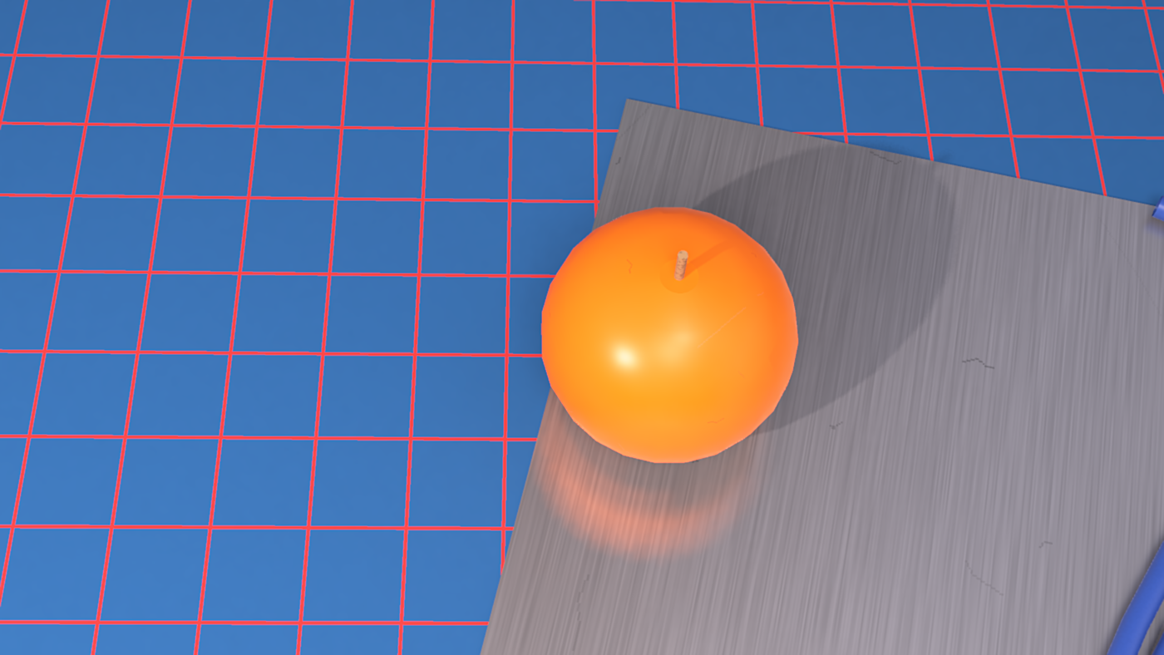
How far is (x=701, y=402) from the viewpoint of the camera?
14.25 inches

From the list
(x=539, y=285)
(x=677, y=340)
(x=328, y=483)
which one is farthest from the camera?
(x=539, y=285)

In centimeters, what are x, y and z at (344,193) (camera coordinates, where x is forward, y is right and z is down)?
(44.5, -7.1, -4.0)

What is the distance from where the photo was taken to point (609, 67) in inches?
18.52

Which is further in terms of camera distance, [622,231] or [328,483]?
[328,483]

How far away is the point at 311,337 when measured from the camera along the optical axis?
42.3 centimetres

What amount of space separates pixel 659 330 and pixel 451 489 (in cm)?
8.2

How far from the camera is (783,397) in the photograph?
41.7 centimetres

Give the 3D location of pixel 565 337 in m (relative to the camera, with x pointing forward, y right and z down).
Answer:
(0.371, -0.004, 0.002)

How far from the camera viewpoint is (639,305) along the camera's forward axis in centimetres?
36.1

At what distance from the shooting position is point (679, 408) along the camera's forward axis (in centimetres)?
36.2

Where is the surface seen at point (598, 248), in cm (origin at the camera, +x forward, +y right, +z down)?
(37.4, 0.4, -2.0)

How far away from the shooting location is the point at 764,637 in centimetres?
38.5

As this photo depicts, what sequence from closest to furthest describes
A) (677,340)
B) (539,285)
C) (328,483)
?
(677,340) < (328,483) < (539,285)

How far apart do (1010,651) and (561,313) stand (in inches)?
5.77

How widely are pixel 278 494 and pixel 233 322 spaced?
5.6 centimetres

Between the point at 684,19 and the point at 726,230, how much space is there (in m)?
0.129

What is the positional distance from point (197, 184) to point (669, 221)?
0.510 ft

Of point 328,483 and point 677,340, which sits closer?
point 677,340

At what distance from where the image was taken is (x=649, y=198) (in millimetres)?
447

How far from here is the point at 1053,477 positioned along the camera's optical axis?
0.409 meters

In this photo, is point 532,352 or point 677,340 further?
point 532,352
